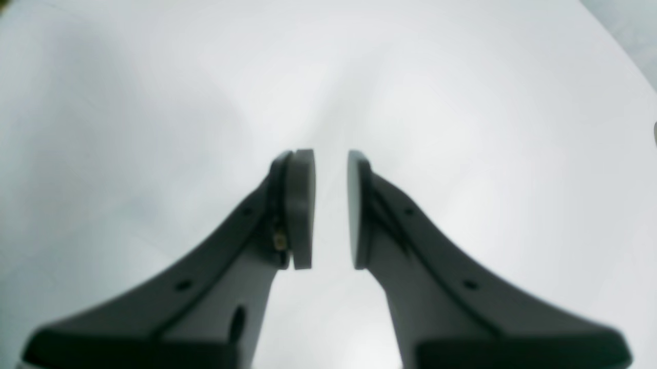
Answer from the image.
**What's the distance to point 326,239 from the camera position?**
22.9 centimeters.

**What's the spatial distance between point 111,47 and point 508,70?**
39.6 centimeters.

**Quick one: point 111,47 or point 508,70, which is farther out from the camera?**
Point 508,70.

